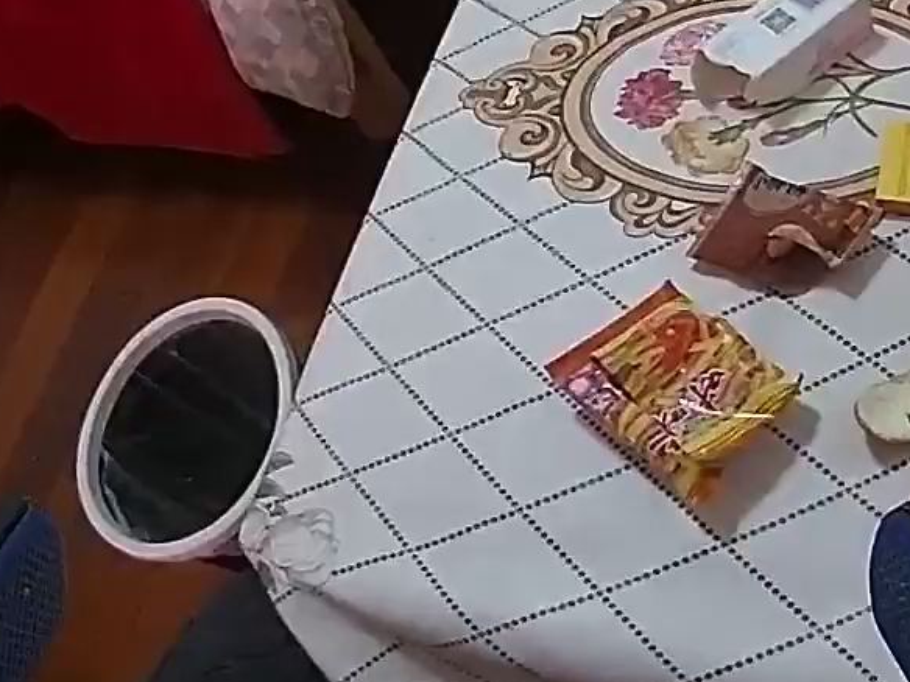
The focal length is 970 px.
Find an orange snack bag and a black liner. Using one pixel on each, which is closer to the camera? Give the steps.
Orange snack bag: at (675, 393), depth ≈ 43.9 cm
Black liner: at (184, 424), depth ≈ 91.7 cm
Compare the depths: 43.9 < 91.7
Answer: orange snack bag
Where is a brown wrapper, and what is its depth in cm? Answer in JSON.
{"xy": [784, 221], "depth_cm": 45.3}
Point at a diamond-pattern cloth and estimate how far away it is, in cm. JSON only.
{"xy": [508, 545], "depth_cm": 44.7}
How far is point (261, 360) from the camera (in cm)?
89.0
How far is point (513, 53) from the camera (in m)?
0.640
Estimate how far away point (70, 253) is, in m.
1.429
